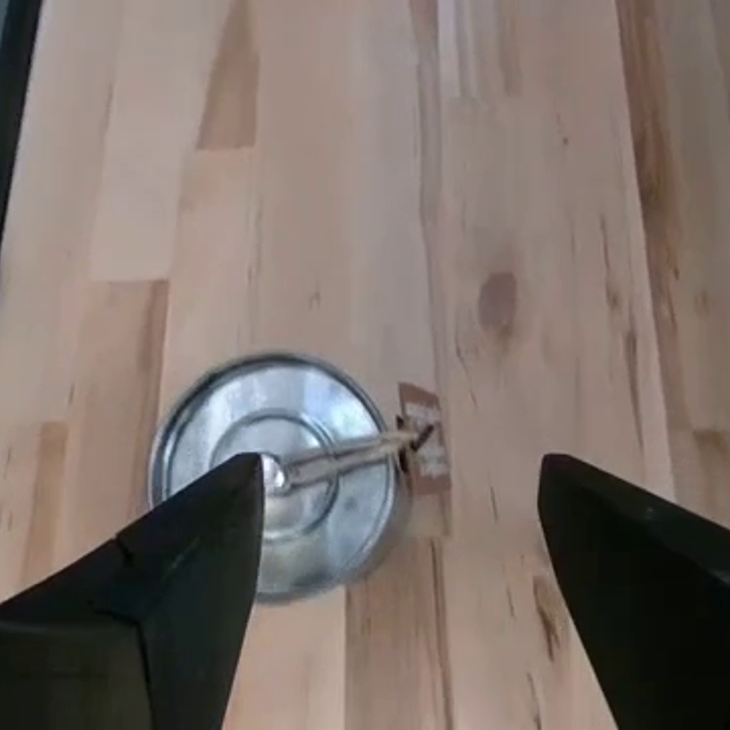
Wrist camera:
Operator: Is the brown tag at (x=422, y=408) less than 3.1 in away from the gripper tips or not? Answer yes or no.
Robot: No.
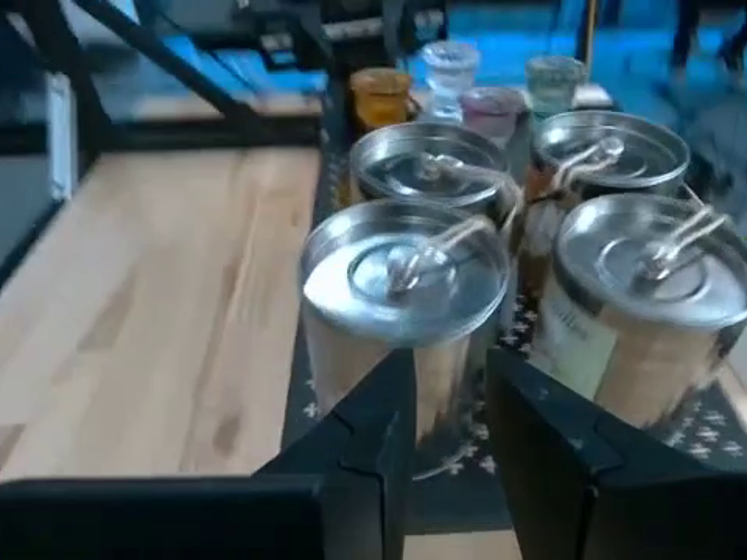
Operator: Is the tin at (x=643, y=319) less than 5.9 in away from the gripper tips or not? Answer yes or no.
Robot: Yes.
